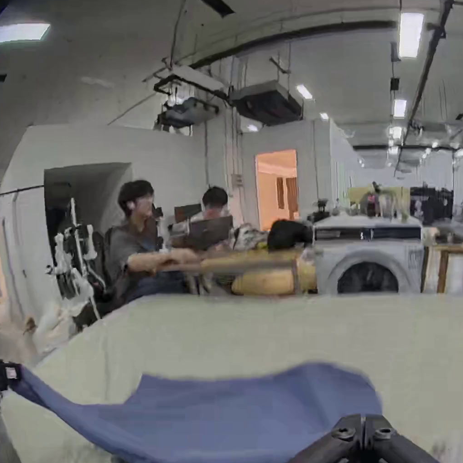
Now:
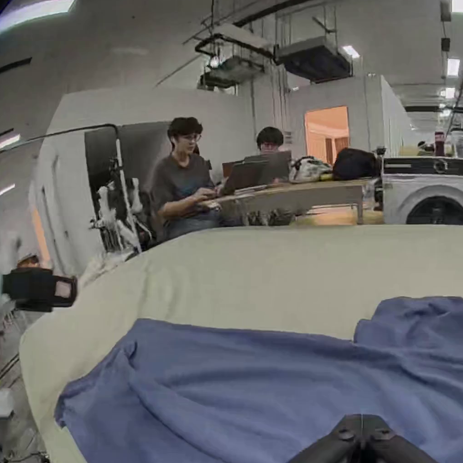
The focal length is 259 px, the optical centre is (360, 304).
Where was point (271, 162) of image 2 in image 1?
[213, 229]
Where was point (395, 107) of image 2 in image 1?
[343, 149]
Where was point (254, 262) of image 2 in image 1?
[196, 349]
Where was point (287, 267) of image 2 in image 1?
[222, 358]
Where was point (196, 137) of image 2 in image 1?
[150, 196]
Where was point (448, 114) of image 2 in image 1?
[396, 151]
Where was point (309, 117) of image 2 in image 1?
[260, 158]
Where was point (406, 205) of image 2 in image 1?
[336, 270]
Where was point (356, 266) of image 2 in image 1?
[277, 357]
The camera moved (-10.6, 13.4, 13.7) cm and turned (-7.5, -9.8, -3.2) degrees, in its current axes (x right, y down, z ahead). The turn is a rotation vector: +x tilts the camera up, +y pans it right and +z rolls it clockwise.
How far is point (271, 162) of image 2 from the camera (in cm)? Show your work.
In image 1: (213, 229)
Lens distortion: too large to triangulate
Estimated depth ≈ 138.6 cm
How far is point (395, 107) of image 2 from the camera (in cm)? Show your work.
In image 1: (343, 149)
Lens distortion: too large to triangulate
Estimated depth ≈ 569.6 cm
